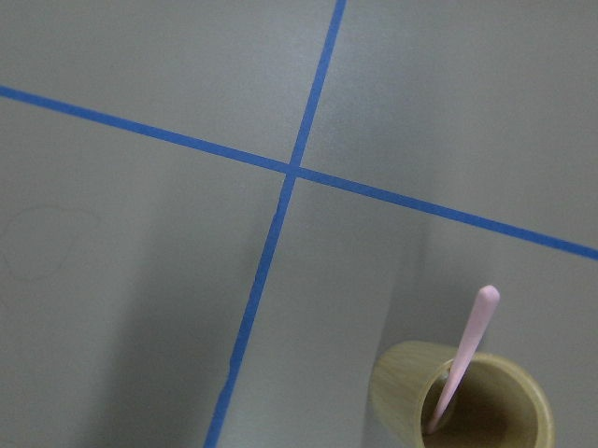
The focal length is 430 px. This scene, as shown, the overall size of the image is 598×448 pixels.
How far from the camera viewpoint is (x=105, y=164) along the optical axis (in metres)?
0.399

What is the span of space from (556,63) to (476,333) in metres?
0.366

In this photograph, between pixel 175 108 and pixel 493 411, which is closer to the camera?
pixel 493 411

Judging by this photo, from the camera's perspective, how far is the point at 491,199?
41.2 cm

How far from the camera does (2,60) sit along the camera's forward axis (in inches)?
16.34

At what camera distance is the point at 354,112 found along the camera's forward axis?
423 millimetres

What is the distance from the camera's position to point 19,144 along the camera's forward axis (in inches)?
15.71

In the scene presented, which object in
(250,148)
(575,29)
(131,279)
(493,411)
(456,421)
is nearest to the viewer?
(493,411)

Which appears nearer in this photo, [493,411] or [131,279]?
[493,411]

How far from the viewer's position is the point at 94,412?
0.356 metres

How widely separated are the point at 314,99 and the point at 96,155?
0.212 meters

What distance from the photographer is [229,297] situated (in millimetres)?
381

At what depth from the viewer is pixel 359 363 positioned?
0.375m

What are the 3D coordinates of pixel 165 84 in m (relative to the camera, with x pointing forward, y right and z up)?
(0.419, -0.130, 0.134)

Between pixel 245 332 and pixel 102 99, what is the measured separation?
0.259 m

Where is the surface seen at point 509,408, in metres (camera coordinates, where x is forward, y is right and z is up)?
(0.285, 0.139, -0.123)

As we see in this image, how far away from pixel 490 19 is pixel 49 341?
52.6 centimetres

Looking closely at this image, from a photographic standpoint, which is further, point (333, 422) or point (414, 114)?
point (414, 114)

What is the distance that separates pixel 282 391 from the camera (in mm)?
367

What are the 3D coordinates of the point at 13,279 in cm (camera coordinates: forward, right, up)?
(37.4, -24.9, -5.0)

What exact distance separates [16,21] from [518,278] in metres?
0.544

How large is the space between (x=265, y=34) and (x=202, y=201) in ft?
0.602

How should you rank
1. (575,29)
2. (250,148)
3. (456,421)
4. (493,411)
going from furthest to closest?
(575,29) → (250,148) → (456,421) → (493,411)
